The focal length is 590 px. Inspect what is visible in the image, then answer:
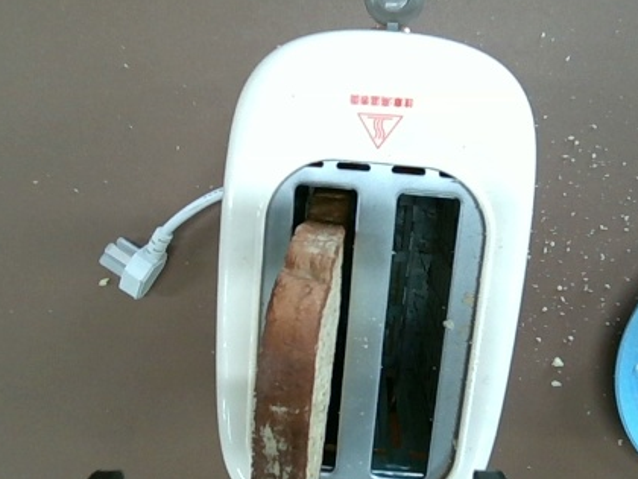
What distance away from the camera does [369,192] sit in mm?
238

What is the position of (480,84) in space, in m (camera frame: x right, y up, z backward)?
(0.062, 0.059, -0.226)

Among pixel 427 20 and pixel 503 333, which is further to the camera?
pixel 427 20

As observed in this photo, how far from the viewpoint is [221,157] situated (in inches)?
15.72

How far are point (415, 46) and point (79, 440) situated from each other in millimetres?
388

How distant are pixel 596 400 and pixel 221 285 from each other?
0.306m

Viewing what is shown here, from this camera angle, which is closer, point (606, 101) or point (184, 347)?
point (606, 101)

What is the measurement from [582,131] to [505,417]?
0.208 m

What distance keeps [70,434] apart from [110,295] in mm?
119

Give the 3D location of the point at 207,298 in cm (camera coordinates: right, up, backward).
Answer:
(-7.9, -4.2, -41.9)

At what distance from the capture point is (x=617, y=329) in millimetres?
402

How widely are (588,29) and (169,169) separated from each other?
0.286 metres

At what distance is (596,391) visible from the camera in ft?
1.352

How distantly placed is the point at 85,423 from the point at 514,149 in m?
0.378

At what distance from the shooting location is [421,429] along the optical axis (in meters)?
0.268

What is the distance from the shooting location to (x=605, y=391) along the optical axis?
41.2cm

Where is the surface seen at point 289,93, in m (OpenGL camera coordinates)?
(-0.011, 0.056, -0.229)

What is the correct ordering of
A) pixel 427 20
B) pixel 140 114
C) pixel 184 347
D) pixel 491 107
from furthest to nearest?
pixel 184 347
pixel 140 114
pixel 427 20
pixel 491 107

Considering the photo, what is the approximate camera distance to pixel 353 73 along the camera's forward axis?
226 millimetres

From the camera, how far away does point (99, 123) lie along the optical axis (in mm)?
401

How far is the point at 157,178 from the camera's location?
405 mm

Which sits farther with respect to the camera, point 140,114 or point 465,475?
point 140,114

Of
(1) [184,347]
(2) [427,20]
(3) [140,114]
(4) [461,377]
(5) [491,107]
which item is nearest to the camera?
(5) [491,107]
